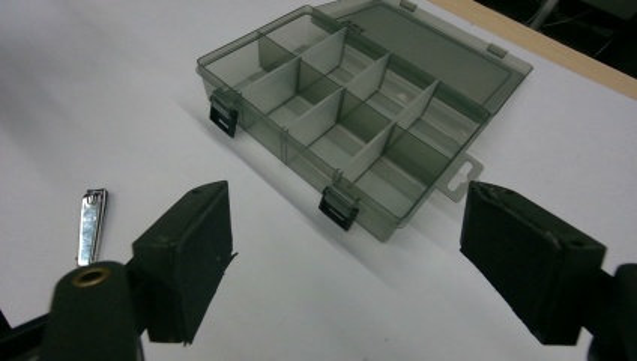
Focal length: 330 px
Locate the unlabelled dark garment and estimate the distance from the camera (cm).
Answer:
not in view
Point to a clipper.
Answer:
(92, 226)
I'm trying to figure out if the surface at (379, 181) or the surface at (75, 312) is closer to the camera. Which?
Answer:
surface at (75, 312)
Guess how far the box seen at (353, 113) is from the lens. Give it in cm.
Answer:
26.1
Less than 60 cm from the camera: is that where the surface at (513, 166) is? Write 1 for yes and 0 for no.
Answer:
1
